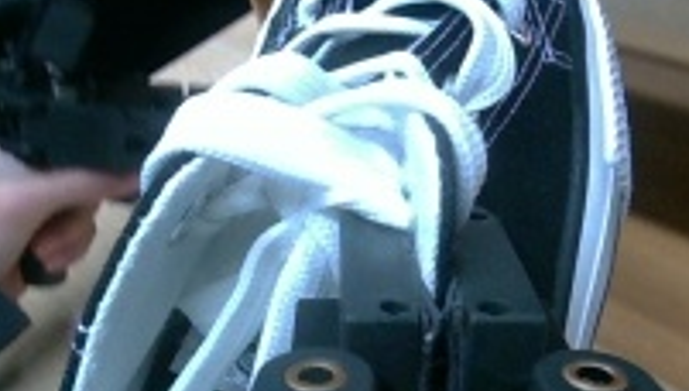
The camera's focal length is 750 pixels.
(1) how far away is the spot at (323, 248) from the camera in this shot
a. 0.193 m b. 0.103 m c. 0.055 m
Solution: b.
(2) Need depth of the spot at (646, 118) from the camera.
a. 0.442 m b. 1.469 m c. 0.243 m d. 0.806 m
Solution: a.
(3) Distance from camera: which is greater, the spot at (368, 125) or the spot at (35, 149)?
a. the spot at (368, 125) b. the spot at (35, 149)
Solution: b.
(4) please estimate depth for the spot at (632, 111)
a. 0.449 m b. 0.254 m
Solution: a.
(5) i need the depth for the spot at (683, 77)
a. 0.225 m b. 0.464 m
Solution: b.
